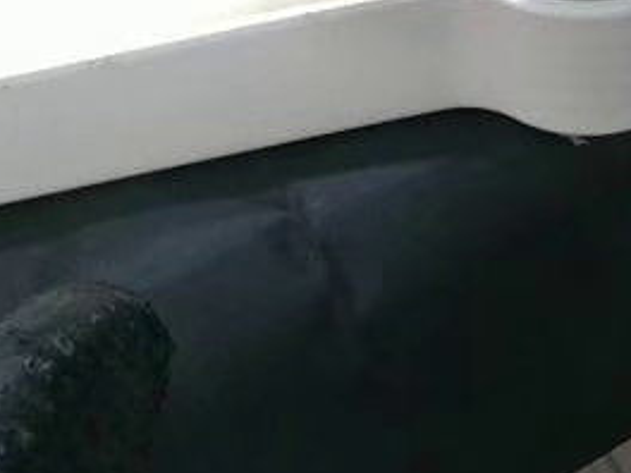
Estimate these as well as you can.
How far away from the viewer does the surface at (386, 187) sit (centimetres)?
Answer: 22.1 centimetres
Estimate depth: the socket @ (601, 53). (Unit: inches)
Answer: 7.6 inches
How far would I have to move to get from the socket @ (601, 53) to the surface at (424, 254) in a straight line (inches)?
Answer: 2.4 inches
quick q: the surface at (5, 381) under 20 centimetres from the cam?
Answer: yes
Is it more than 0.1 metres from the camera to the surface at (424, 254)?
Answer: yes
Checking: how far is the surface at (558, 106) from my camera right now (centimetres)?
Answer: 20.9 centimetres
